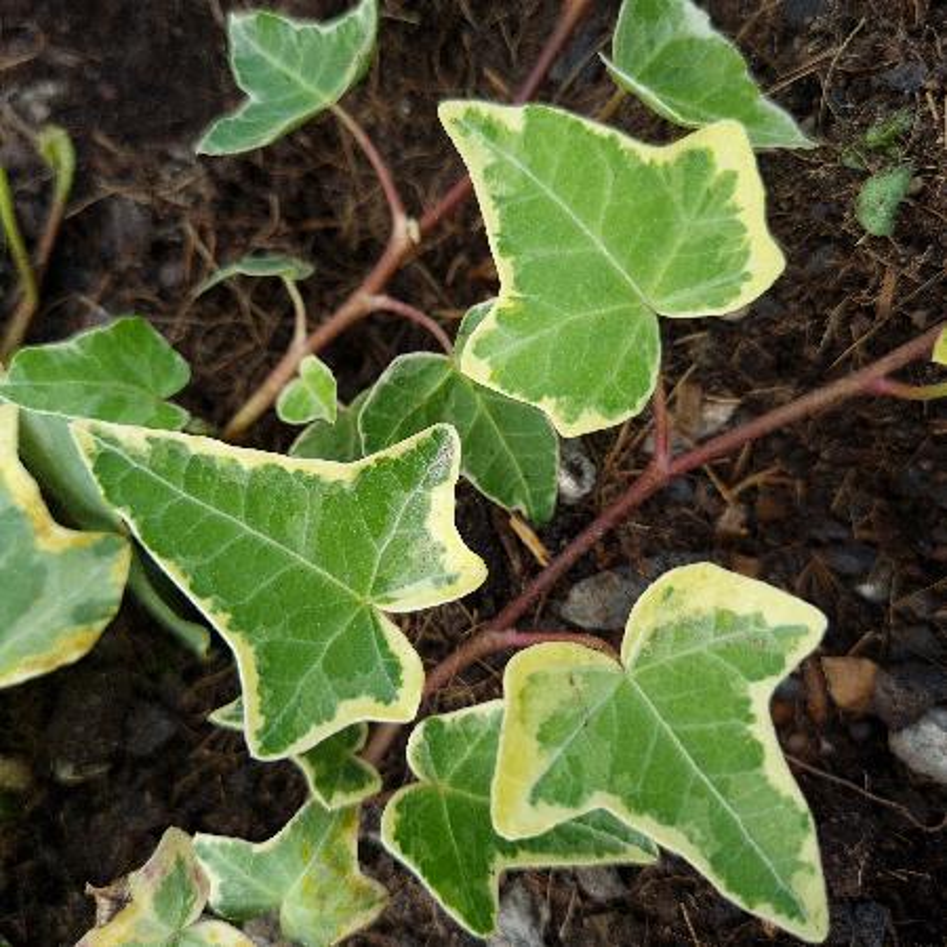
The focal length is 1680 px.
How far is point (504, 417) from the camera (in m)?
0.244
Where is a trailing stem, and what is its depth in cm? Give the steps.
Pixel: (642, 493)
Edges: (365, 754), (945, 325)
Size in pixels = √((945 − 365)² + (754 − 325)²) = 721 px
Actual size ≈ 10.1 cm
Depth = focal length × actual size / size in pixels = 1680 × 10.1 / 721 = 23.5 cm
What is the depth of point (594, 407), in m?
0.214
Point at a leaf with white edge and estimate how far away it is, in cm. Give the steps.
Pixel: (297, 565)
Edges: (74, 426), (419, 661)
Size in pixels = √((419 − 74)² + (661 − 426)²) = 417 px
Actual size ≈ 5.3 cm
Depth = focal length × actual size / size in pixels = 1680 × 5.3 / 417 = 21.4 cm
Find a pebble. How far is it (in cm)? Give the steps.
Pixel: (602, 600)
Edges: (562, 617), (645, 581)
Size in pixels = √((645 − 562)² + (617 − 581)²) = 90 px
Actual size ≈ 1.4 cm
Depth = focal length × actual size / size in pixels = 1680 × 1.4 / 90 = 26.1 cm
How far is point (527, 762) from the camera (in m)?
0.205
